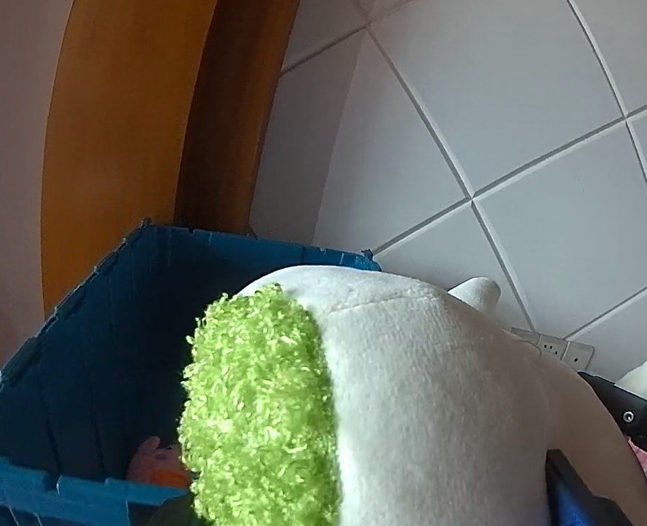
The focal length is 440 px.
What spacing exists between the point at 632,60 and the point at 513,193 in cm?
45.5

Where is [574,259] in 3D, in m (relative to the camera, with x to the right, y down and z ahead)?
(0.570, -0.026, 0.893)

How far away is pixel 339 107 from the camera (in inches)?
32.81

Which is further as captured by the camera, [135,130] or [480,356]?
[135,130]

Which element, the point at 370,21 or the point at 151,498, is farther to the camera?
the point at 370,21

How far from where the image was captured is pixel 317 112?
0.837 m

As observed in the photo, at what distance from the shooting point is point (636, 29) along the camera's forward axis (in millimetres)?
718

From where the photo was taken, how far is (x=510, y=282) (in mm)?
919

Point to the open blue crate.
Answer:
(100,368)

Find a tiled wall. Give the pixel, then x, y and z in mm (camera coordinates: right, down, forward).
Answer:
[530,103], at (412, -349, 803)

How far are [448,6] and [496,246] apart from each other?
1.728 ft

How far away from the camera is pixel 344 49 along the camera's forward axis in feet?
2.618

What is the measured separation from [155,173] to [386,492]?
2.442 feet

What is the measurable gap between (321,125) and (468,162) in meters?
0.303

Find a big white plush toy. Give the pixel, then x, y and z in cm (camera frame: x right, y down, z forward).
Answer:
(444, 469), at (2.4, 4.2, 8.0)

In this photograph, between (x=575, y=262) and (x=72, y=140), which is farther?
(x=575, y=262)

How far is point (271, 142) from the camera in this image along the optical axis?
2.812 ft

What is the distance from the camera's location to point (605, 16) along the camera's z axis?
722 mm

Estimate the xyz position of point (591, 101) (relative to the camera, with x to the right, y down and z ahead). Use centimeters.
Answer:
(55.8, -38.0, 78.6)

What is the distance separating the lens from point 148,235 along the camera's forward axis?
0.696m
